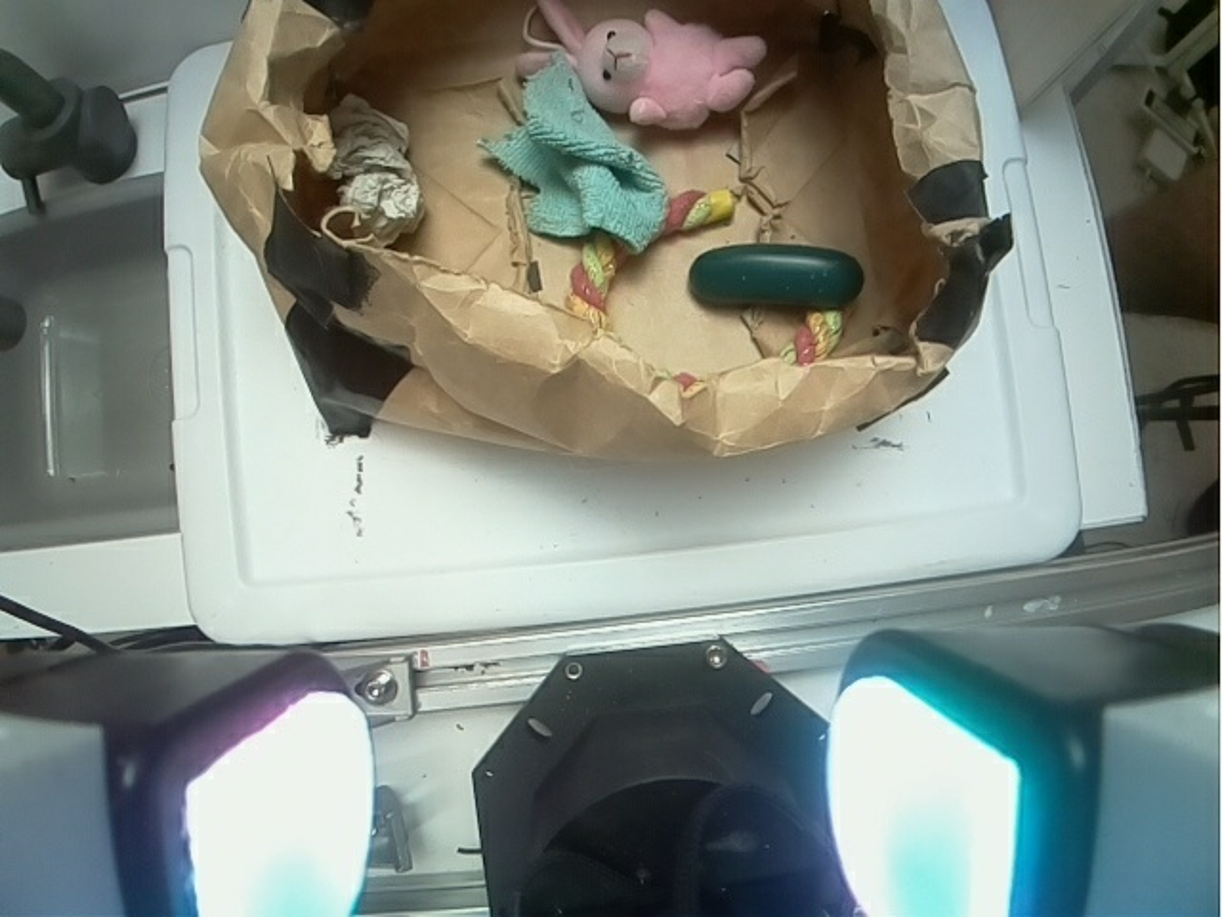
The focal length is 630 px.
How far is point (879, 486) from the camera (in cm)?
30.0
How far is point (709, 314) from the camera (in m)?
0.297
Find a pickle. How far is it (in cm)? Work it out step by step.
Position in the image: (776, 274)
Endpoints: (688, 275), (863, 278)
Apparent size = sqrt((863 - 688)**2 + (278 - 275)**2) = 175 px
Physical size ~ 7.7 cm
Depth = focal length * physical size / apparent size = 630 * 7.7 / 175 = 27.7 cm
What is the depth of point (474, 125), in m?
0.309
